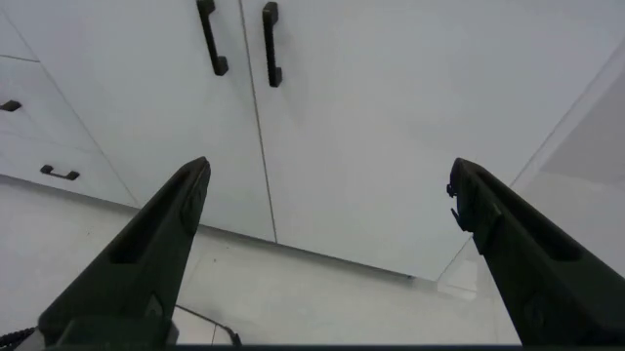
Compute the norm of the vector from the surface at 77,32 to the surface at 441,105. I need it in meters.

about 0.500 m

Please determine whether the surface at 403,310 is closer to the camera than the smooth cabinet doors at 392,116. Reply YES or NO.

NO

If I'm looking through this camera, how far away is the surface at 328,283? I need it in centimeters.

about 80.0 cm

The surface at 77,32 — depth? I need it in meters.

about 0.445 m

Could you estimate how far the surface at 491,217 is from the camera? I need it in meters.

about 0.092 m

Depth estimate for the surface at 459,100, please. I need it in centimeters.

about 35.6 cm

